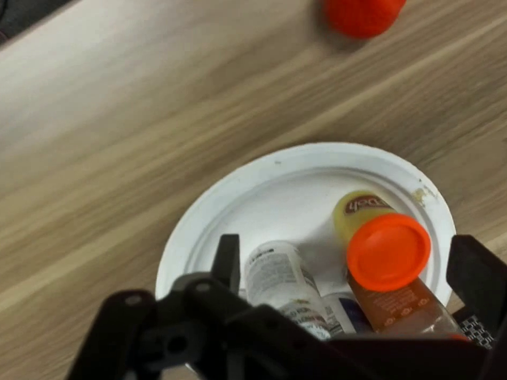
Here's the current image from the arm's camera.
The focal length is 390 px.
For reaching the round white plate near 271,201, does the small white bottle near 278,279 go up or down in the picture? up
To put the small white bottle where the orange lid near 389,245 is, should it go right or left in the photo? right
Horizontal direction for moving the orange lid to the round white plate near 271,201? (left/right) left
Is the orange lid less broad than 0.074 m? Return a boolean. True
